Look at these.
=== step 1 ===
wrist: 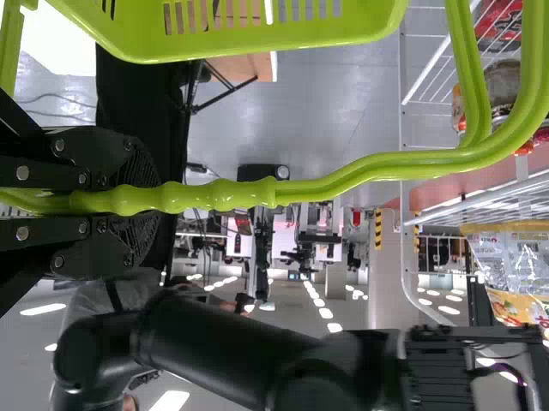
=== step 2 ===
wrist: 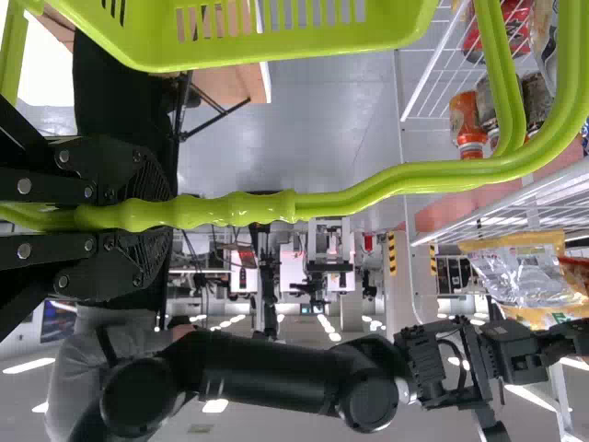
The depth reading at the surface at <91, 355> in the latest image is 1124 mm.
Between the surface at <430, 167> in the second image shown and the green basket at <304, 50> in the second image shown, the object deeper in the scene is the green basket at <304, 50> in the second image shown.
